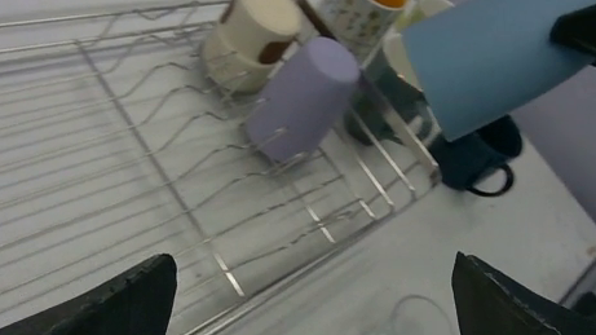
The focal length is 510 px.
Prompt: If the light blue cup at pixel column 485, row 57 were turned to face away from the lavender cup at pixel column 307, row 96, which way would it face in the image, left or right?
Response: right

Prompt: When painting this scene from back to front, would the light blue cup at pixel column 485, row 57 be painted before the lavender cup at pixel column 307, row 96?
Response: no

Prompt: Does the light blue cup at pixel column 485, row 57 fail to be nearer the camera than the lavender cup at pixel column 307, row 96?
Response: no

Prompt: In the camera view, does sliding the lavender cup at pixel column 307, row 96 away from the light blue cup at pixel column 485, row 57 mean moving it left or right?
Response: left

